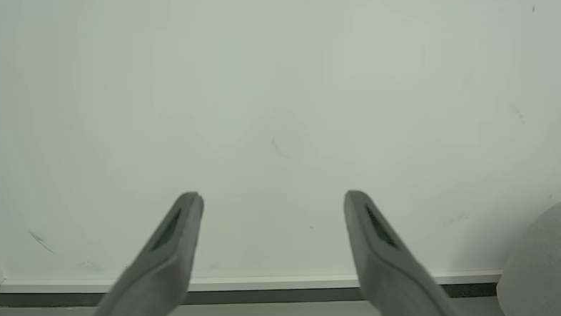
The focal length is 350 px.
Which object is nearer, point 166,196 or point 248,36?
point 248,36

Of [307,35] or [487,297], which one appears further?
[487,297]

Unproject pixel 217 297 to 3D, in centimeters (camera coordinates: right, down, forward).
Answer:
(-13.8, 30.5, 74.3)

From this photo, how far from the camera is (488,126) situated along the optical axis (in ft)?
2.09

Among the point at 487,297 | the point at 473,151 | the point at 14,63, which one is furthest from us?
the point at 487,297

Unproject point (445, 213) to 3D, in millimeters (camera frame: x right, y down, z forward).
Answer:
(329, 111, 704)

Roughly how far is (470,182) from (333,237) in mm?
283

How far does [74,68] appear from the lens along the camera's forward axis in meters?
0.55

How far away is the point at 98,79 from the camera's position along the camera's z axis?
0.55 meters

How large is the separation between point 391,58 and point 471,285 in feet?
1.80

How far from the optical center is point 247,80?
57.4 centimetres

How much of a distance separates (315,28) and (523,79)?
0.37 metres

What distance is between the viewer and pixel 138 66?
1.810ft

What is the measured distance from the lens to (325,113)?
0.61 m

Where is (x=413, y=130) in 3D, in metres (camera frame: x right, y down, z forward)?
(0.235, -0.048, 0.630)

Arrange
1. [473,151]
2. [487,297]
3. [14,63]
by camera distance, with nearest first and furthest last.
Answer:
[14,63] < [473,151] < [487,297]

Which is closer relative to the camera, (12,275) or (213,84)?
(213,84)

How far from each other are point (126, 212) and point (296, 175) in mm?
332

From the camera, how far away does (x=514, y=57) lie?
594mm

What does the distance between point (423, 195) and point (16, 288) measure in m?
0.86

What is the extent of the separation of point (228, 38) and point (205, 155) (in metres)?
0.20

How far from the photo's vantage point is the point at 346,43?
1.855 feet

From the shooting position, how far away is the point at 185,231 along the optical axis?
0.09 meters
